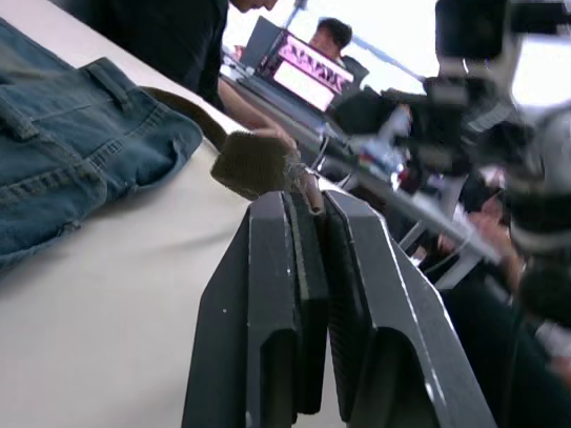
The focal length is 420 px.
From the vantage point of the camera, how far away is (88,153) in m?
0.308

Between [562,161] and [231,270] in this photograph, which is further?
[562,161]

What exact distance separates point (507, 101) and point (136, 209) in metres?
0.285

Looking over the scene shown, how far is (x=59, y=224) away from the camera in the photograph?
24.9 centimetres

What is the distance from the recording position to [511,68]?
0.792 feet

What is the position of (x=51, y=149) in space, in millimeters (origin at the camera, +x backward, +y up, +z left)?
(-285, 46, 167)

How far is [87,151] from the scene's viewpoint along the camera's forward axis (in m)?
0.308

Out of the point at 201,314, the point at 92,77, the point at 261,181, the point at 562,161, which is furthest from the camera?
the point at 92,77

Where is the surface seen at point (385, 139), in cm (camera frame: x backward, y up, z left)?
(-27.0, 4.9, -6.5)

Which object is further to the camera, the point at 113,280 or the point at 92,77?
the point at 92,77

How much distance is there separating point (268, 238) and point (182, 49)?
0.932 m

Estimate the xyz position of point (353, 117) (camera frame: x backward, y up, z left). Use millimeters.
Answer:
(-268, 63, -44)

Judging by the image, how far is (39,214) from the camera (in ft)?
0.798

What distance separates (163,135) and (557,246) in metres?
0.396

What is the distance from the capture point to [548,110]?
0.302m

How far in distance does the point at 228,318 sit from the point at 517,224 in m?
0.378

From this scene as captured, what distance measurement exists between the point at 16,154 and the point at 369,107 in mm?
237

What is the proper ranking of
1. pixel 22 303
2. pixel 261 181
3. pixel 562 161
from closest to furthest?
1. pixel 261 181
2. pixel 22 303
3. pixel 562 161

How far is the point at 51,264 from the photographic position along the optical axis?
0.246m

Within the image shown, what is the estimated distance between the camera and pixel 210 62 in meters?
1.030

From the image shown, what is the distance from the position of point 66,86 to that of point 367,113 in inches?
12.28

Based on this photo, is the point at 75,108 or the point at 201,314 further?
the point at 75,108

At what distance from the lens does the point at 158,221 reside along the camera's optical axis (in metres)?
0.351
